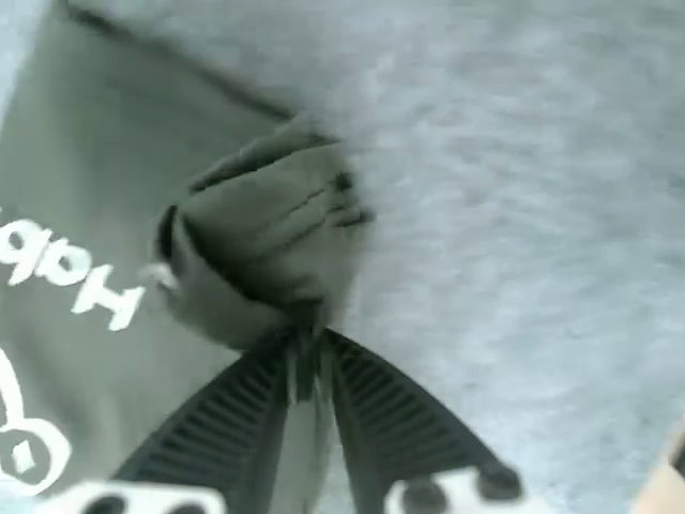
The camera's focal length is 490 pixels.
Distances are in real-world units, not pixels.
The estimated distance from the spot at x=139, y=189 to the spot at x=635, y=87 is 5.1 in.
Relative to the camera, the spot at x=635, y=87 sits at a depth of 4.8 in.
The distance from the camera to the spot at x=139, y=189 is 5.2 in.
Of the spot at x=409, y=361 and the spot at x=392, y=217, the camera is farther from the spot at x=409, y=361.
